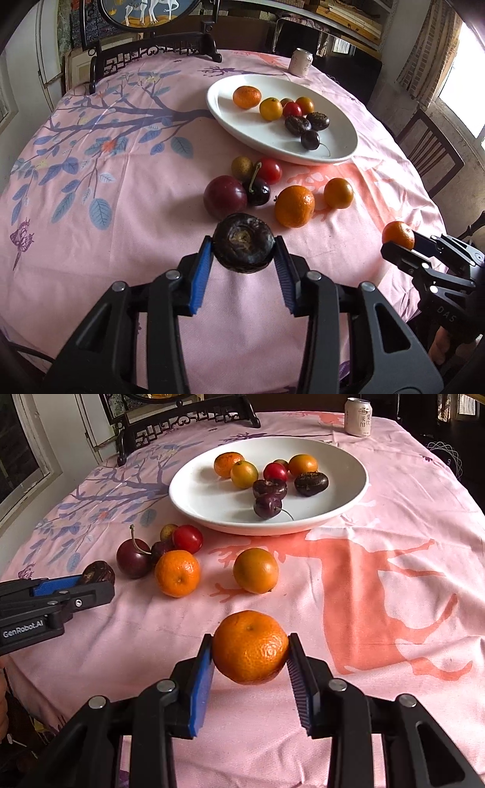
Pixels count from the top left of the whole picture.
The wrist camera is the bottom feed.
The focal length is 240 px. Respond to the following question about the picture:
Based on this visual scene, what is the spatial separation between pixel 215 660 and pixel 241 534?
0.146m

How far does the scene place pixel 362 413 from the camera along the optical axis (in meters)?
0.359

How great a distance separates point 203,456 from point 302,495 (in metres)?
0.178

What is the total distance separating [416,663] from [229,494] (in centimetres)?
27.7

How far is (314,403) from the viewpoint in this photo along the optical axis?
0.877 metres

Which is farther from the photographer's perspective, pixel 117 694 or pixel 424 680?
pixel 117 694

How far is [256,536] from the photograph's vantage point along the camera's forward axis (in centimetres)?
24.1

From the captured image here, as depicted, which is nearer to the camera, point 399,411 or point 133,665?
point 133,665

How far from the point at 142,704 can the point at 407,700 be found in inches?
3.45

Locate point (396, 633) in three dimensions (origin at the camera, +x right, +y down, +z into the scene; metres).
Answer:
(0.118, 0.034, 0.155)

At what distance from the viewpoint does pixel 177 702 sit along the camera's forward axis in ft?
0.242

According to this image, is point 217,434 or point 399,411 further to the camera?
point 399,411

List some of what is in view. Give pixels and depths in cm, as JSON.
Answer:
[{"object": "plate", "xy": [198, 501], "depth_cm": 28.6}, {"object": "mandarin", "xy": [250, 646], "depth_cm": 10.4}]

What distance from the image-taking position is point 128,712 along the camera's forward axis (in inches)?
2.69

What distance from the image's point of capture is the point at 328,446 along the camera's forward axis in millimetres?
300

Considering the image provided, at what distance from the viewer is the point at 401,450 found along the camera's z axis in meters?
0.332

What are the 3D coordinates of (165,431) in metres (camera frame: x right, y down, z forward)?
(-0.236, -0.472, 0.572)

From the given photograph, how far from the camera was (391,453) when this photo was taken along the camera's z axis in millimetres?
327
